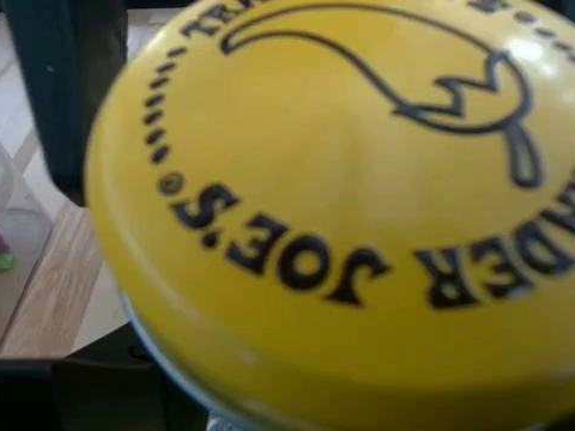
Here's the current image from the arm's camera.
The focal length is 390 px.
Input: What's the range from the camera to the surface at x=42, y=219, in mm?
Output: 272 mm, roughly.
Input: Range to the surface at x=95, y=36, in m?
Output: Around 0.071 m.
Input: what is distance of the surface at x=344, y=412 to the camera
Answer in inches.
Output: That's 1.0 in.
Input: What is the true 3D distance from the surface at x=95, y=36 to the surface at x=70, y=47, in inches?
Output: Approximately 0.5 in.
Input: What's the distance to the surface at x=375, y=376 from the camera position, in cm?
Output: It's roughly 2.5 cm from the lens.
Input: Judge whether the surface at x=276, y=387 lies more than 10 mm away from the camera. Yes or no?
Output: yes
